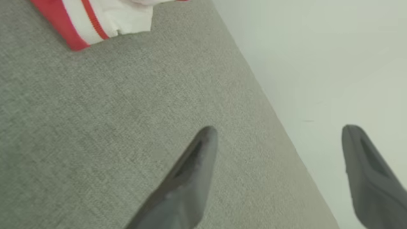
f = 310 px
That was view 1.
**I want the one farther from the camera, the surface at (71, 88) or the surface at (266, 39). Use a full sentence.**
Depth comparison of the surface at (71, 88) and the surface at (266, 39): the farther is the surface at (266, 39).

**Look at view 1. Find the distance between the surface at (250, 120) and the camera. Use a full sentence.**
Along the camera's viewing axis, the surface at (250, 120) is 36.9 cm out.

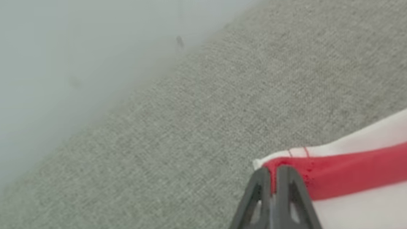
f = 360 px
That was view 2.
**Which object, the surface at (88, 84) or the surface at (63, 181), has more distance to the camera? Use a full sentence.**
Comparing how far the surface at (88, 84) and the surface at (63, 181) are from the camera, the farther is the surface at (88, 84).

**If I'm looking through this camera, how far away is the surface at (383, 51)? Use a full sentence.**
The estimated depth of the surface at (383, 51) from the camera is 12.9 cm.

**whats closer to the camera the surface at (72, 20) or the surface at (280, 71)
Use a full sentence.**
Weighing the surface at (72, 20) against the surface at (280, 71) for camera distance, the nearer is the surface at (280, 71).

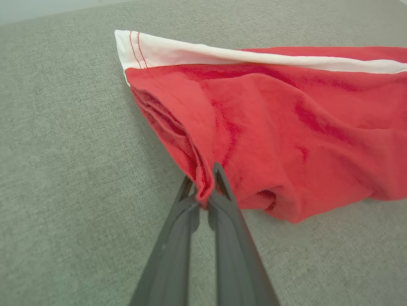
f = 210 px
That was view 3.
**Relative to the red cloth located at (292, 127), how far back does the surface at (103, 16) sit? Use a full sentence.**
Subtracting the depth of the red cloth located at (292, 127) from that of the surface at (103, 16) gives 6.5 cm.

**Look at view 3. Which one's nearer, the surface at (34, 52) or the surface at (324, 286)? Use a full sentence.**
Between the surface at (34, 52) and the surface at (324, 286), the lens is nearest to the surface at (324, 286).

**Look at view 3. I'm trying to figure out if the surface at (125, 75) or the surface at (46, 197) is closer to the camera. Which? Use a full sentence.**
For the surface at (125, 75) versus the surface at (46, 197), closer to the camera is the surface at (46, 197).

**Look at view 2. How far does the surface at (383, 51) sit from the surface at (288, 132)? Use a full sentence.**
The distance from the surface at (288, 132) to the surface at (383, 51) is 5.1 cm.

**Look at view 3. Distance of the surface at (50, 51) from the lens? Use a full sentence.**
The distance from the camera to the surface at (50, 51) is 18.5 cm.

